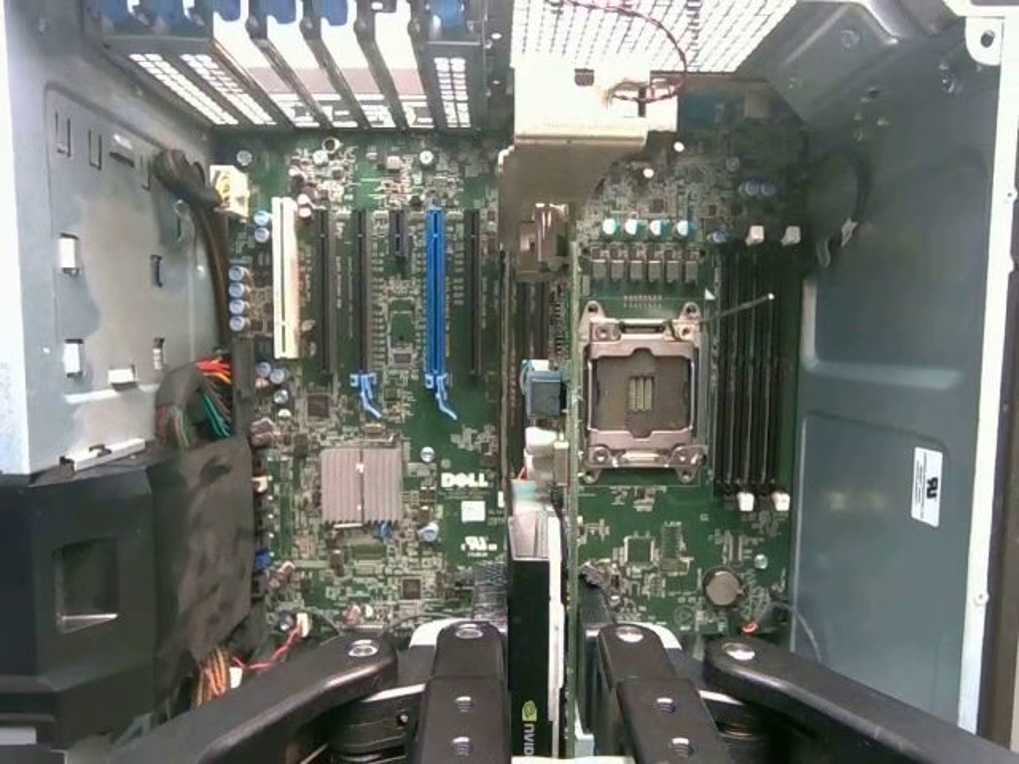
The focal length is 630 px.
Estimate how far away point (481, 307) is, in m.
0.350
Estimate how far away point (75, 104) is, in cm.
23.2
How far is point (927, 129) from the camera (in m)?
0.251
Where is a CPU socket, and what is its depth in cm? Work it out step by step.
Position in the image: (642, 362)
Edges: (640, 319), (644, 467)
Apparent size = sqrt((644 - 640)**2 + (467 - 319)**2) = 148 px
True size ~ 8.4 cm
Depth = focal length * true size / apparent size = 630 * 8.4 / 148 = 35.8 cm
